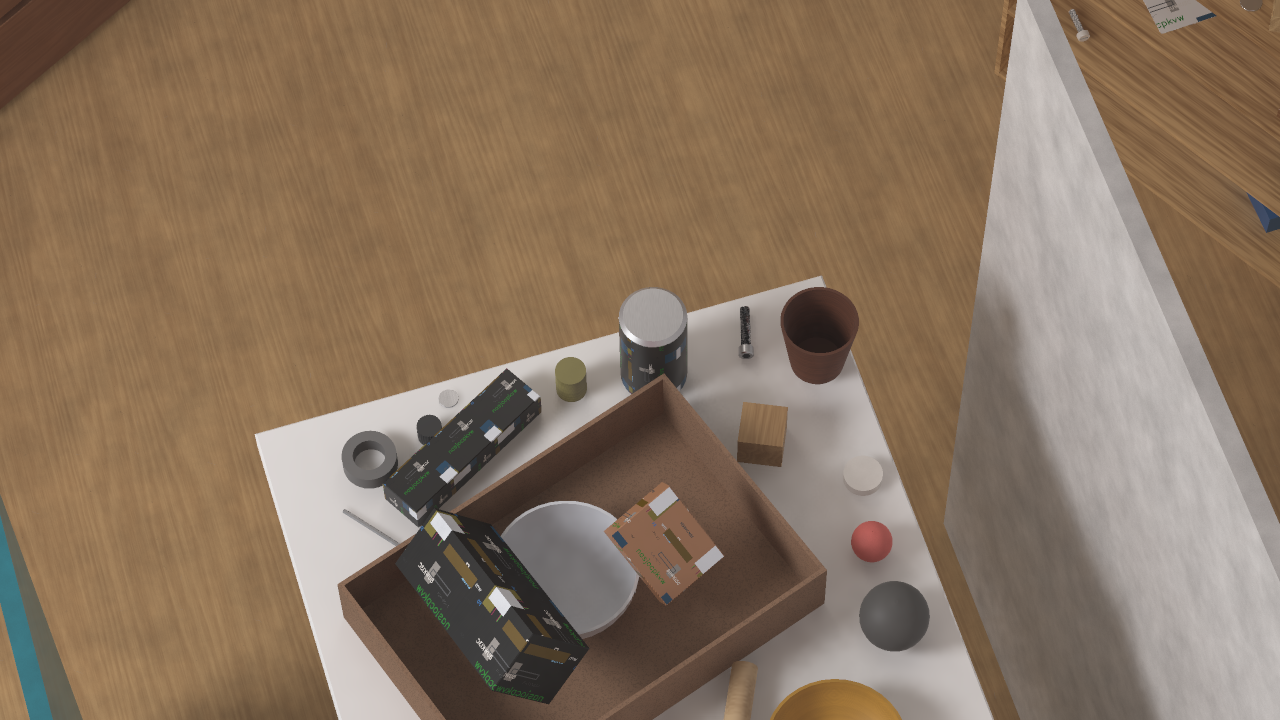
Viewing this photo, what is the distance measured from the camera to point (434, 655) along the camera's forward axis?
3547mm

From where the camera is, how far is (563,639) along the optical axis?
3.40 meters

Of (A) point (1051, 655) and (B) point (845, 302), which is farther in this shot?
(A) point (1051, 655)

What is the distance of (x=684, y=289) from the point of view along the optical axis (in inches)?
179.05

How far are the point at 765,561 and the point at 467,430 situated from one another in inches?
12.45

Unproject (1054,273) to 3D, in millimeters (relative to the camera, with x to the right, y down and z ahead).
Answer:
(396, -83, 3563)

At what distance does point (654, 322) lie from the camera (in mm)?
3580

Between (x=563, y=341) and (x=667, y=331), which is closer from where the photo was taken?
(x=667, y=331)

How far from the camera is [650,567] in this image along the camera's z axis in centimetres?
349.6

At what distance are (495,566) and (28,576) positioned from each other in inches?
22.45

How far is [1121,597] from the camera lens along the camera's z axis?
11.992 ft

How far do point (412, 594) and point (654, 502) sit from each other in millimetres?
264

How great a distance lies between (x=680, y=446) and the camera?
3.65 metres

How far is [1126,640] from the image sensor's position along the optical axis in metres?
3.68

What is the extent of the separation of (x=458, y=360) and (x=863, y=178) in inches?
21.91

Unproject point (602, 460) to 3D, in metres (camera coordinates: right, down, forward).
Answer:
(-0.037, 0.098, 3.644)

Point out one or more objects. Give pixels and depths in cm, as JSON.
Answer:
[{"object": "cap", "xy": [427, 428], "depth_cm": 364.2}]

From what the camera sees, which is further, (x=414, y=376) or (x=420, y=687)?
(x=414, y=376)
